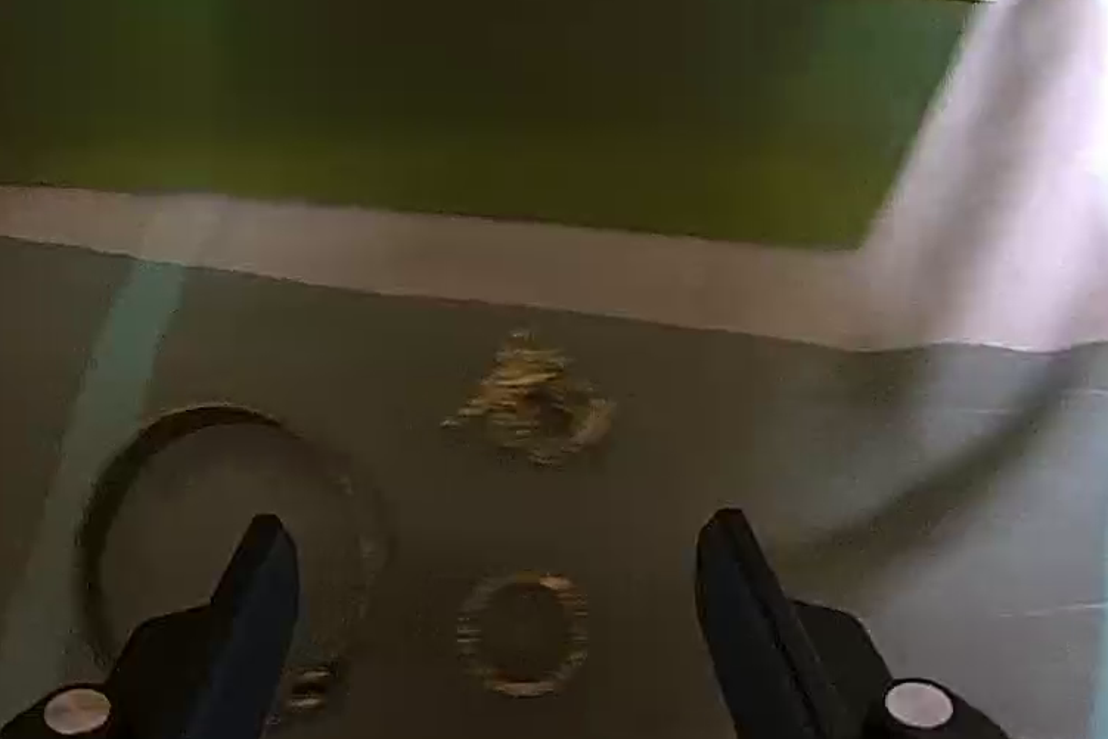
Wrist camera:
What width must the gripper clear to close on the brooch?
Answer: 0.9 inches
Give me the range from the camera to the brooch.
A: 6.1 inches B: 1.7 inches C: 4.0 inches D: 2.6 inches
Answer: A
